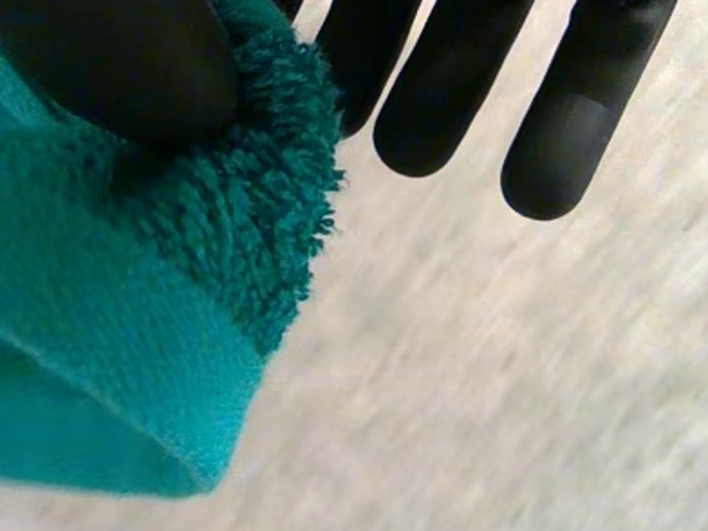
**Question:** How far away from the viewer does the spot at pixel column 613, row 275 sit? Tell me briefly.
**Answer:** 638 mm or so.

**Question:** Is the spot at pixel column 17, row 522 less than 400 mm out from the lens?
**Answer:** nope

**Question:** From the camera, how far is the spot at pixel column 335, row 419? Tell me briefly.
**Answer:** 607 mm or so.

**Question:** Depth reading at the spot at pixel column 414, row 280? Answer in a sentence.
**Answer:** I'd estimate 610 mm.

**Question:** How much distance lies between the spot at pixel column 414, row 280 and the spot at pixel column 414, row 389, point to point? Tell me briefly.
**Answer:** approx 91 mm

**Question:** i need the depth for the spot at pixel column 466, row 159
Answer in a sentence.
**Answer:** I'd say 611 mm.

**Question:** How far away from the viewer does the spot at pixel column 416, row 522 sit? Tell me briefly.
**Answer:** Approximately 624 mm.

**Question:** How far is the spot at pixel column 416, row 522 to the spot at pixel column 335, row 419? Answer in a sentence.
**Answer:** The distance is about 113 mm.

